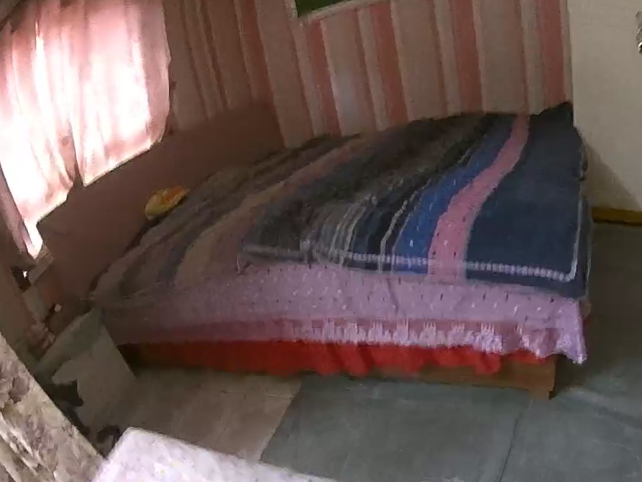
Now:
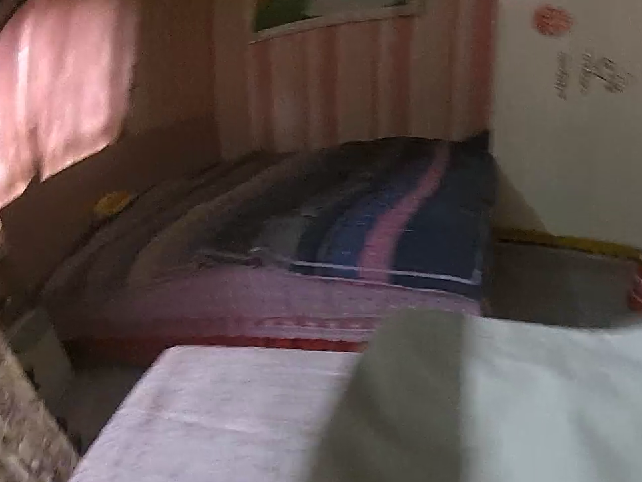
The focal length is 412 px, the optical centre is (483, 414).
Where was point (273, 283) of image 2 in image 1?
[328, 281]
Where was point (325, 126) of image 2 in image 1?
[390, 105]
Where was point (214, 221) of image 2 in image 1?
[264, 213]
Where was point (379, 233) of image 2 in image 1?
[451, 218]
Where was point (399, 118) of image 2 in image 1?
[470, 92]
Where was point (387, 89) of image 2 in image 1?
[452, 63]
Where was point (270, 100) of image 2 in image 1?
[327, 83]
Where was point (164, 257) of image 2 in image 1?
[210, 256]
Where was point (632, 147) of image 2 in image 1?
out of view
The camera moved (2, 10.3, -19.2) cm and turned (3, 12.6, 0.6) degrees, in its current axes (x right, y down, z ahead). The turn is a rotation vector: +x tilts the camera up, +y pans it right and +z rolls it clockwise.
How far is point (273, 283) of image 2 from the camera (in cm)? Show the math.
Same point in image 1: (328, 281)
Lens distortion: too large to triangulate
Estimated depth ≈ 106.8 cm
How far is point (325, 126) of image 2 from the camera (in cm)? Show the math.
Same point in image 1: (390, 105)
Lens distortion: too large to triangulate
Estimated depth ≈ 231.0 cm
